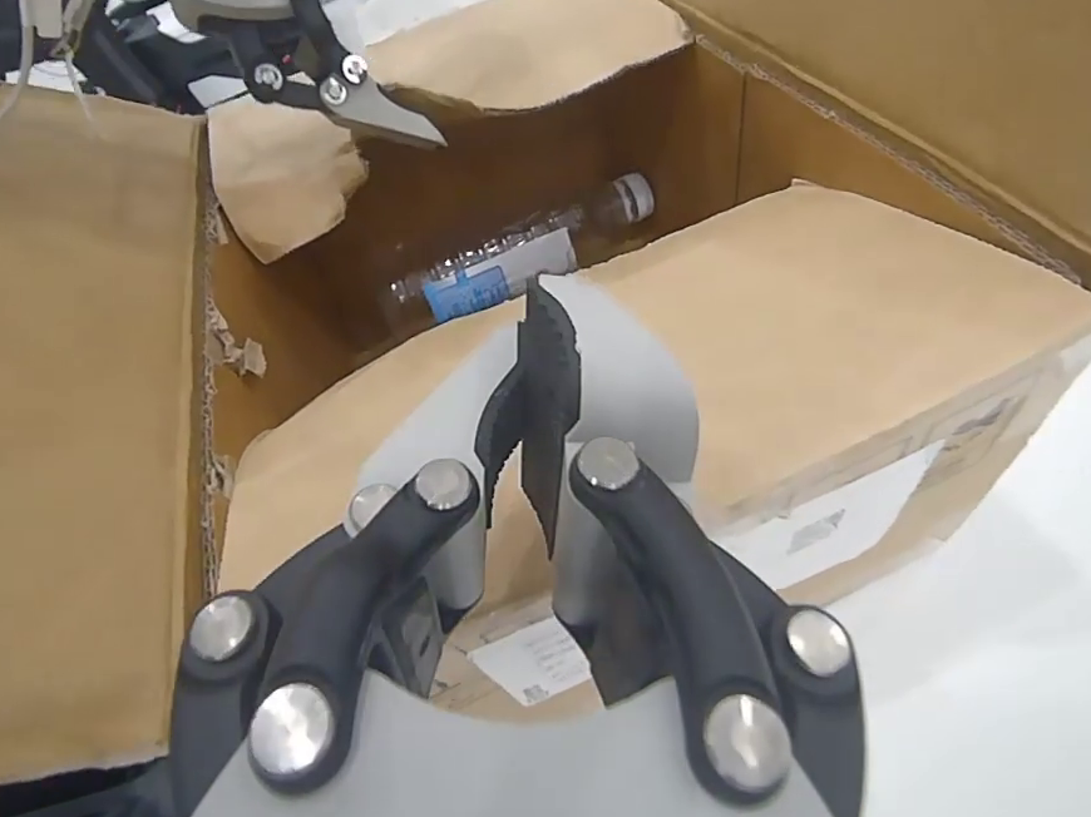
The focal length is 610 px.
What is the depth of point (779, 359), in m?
0.16
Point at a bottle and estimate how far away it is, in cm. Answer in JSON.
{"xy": [613, 208], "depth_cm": 37.4}
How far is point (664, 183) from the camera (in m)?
0.36
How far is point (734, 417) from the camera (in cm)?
14.8
